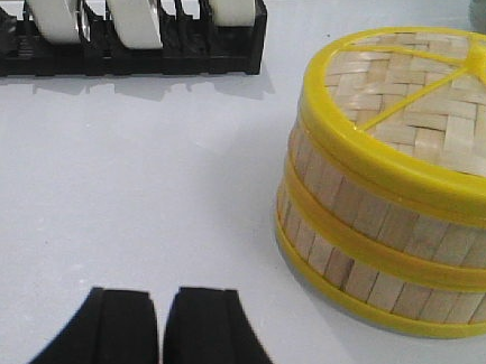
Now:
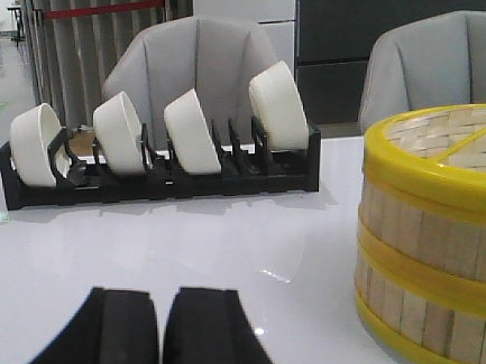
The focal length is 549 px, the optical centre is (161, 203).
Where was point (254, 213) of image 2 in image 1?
[192, 99]
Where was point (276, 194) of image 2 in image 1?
[217, 75]
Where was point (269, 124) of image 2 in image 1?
[216, 1]
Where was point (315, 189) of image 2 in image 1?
[256, 72]
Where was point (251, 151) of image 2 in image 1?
[196, 17]
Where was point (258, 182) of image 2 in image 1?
[200, 61]
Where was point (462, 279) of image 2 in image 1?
[366, 238]
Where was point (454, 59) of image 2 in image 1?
out of view
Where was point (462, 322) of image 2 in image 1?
[360, 268]
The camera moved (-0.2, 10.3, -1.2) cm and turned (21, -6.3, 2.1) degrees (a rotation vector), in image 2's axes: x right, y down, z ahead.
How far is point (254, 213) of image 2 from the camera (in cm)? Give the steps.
Match in image 1: (192, 99)
Lens distortion: small
Without the rotation = (192, 99) rotated by (-21, 6.3, -2.1) degrees = (254, 300)
Shift in y = 300 − 213 = 87 px
Pixels from centre = 300 − 203 = 97 px
Depth = (focal length × move down − pixels from centre × move ahead) / shift = (549 × 10.3 − 97 × (-1.2)) / 87 = (5654.7 − (-116.4)) / 87 = 5771.1 / 87 = 66.3 cm
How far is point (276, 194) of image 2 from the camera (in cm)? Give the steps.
Match in image 1: (217, 75)
Lens distortion: small
Without the rotation = (217, 75) rotated by (-21, 6.3, -2.1) degrees = (277, 276)
Shift in y = 276 − 194 = 82 px
Pixels from centre = 276 − 203 = 73 px
Depth = (focal length × move down − pixels from centre × move ahead) / shift = (549 × 10.3 − 73 × (-1.2)) / 82 = (5654.7 − (-87.6)) / 82 = 5742.3 / 82 = 70.0 cm
